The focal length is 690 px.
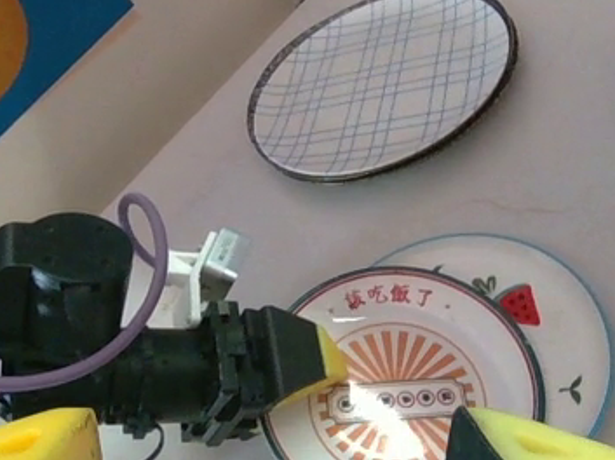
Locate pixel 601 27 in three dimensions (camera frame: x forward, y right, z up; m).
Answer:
(0.620, 0.264, 0.183)

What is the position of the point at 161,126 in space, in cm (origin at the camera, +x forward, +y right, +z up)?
(87.7, -19.1, 13.5)

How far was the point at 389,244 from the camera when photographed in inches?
22.50

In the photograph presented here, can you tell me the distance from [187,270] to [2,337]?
0.131 metres

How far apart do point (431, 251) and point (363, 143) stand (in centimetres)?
12.6

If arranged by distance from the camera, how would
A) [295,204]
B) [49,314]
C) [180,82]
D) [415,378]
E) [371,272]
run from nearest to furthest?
[49,314] < [415,378] < [371,272] < [295,204] < [180,82]

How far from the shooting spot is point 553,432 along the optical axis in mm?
86

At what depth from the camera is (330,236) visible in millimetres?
605

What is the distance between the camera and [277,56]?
756mm

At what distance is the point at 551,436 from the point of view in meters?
0.085

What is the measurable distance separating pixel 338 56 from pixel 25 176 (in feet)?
1.254

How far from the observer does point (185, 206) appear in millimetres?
724

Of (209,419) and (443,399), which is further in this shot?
(443,399)

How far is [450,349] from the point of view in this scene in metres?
0.475

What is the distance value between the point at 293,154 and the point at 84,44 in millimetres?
315

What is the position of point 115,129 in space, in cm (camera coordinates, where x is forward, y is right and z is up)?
(83.4, -23.8, 12.5)

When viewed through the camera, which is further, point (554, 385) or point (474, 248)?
point (474, 248)

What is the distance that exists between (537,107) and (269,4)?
47.8 centimetres

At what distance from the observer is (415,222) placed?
574 mm

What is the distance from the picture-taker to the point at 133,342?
1.241ft

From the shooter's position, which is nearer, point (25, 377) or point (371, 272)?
point (25, 377)

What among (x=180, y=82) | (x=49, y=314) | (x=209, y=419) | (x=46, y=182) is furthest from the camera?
(x=180, y=82)

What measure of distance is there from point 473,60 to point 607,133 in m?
0.136
